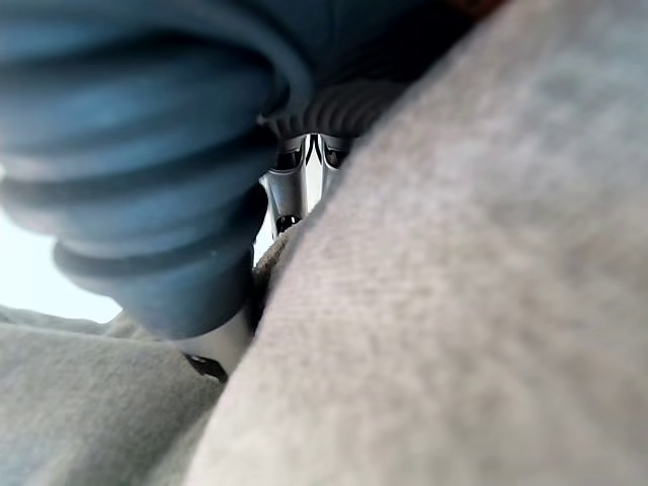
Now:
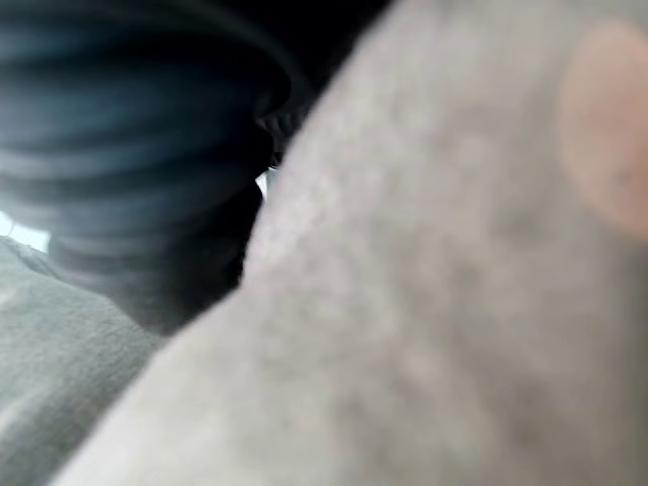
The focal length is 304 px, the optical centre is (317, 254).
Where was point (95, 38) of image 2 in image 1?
on the gripper
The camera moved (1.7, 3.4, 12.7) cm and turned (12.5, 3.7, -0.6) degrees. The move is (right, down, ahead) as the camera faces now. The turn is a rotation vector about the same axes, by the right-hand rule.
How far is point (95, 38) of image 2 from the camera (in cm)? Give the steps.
Same point in image 1: it moves with the camera, so can't triangulate
Depth ≈ 3.4 cm
